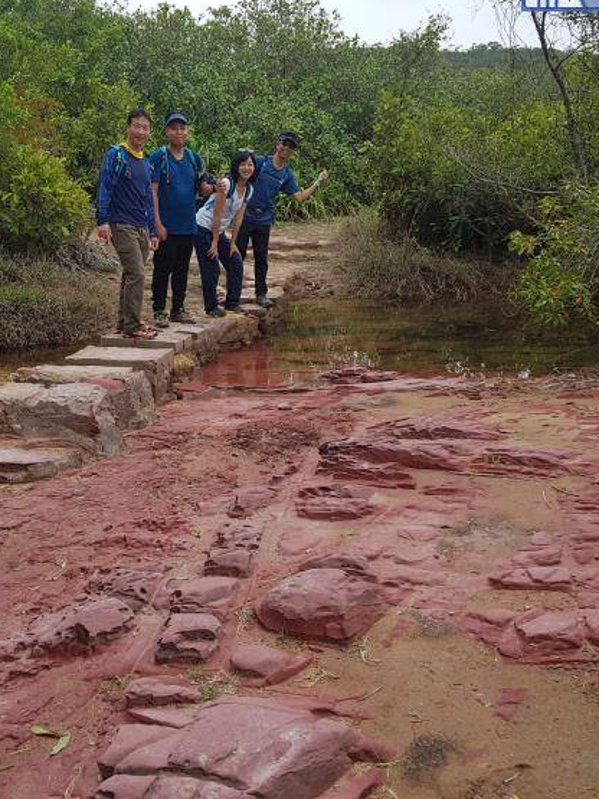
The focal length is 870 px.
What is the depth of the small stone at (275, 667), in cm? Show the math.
Opposite edges: (231, 652), (307, 666)
Actual span ≈ 23.3 cm
Apparent span = √((307 - 231)² + (666 - 652)²) = 77 px
Depth = focal length × actual span / apparent span = 870 × 23.3 / 77 = 263.3 cm
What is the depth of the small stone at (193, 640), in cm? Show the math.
Opposite edges: (158, 636), (221, 636)
Actual span ≈ 20.0 cm
Apparent span = 221 - 158 = 63 px
Depth = focal length × actual span / apparent span = 870 × 20.0 / 63 = 276.2 cm
